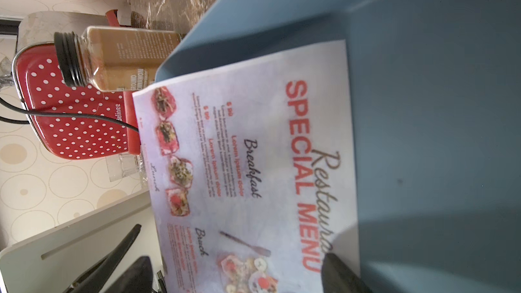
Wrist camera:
How far are you from the ground cinnamon jar? Measure from the fingertips. Approx. 18.1 centimeters
how far ahead along the gripper direction is the menu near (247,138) Approx. 2.9 centimeters
does the gripper need to shift left to line up with the blue tray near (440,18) Nope
Distance and direction, both horizontal and vertical, from the gripper's aim to the menu? Right by 0.4 centimeters, up by 4.5 centimeters
